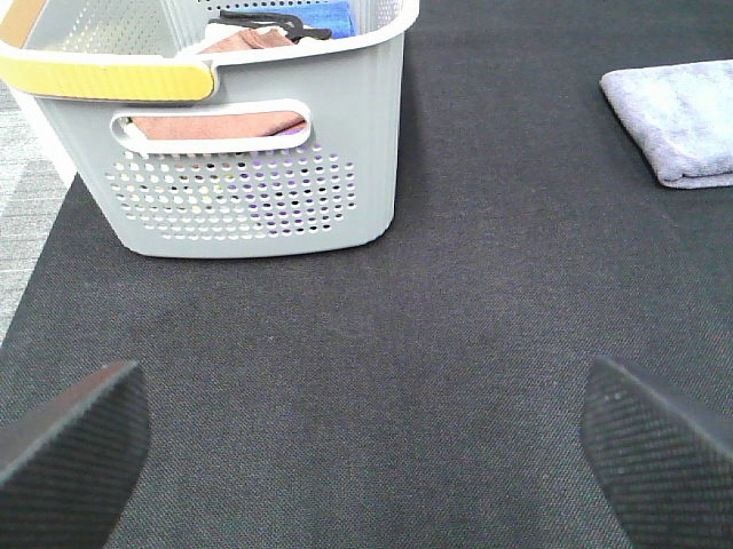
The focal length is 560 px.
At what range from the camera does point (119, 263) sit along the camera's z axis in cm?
45.1

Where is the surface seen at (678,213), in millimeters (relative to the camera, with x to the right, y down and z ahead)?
(254, -29, 461)

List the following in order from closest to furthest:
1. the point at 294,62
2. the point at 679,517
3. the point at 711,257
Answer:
the point at 679,517
the point at 294,62
the point at 711,257

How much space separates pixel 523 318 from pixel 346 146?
6.87 inches

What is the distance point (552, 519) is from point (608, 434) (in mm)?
250

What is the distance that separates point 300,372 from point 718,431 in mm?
319

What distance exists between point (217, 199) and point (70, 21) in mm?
169

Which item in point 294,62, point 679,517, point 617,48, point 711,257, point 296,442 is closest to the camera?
point 679,517

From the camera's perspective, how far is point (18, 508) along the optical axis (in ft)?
0.248

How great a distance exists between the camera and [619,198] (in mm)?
474

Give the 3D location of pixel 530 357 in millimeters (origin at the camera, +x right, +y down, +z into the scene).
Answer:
(113, 73, 384)

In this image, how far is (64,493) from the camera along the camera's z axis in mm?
86

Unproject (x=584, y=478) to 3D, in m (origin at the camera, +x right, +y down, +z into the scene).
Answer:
(0.129, 0.134, 0.334)

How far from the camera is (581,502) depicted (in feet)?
1.070

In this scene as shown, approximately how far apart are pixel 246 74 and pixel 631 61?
460 mm

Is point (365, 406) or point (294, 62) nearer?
point (294, 62)

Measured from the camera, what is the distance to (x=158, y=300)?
426 mm

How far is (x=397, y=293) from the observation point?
42.0cm

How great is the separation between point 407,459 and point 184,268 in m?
0.225

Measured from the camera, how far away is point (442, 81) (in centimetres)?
58.7

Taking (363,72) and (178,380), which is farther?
(178,380)

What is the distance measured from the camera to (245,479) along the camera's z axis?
13.36 inches
